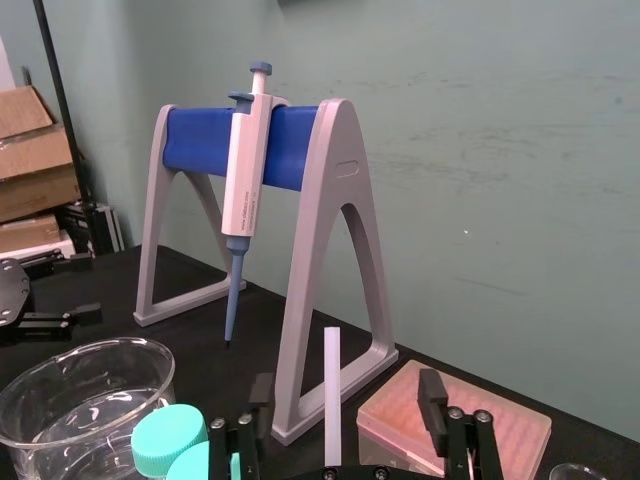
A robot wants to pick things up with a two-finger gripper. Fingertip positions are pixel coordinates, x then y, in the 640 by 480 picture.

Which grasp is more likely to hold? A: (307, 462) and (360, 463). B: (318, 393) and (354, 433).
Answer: A

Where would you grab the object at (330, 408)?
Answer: [[302, 412], [367, 411]]

